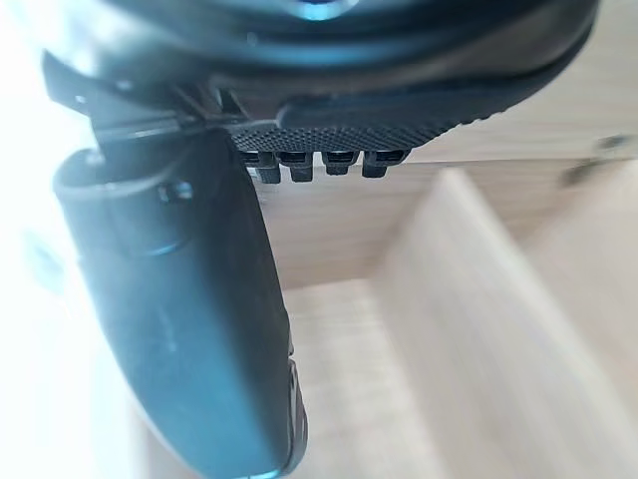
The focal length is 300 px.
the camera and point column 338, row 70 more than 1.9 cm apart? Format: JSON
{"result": true}
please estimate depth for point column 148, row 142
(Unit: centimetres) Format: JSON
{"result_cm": 4.6}
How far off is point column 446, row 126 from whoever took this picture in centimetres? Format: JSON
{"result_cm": 6.4}
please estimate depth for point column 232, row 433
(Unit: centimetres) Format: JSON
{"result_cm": 6.3}
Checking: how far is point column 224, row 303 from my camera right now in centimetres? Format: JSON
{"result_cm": 5.4}
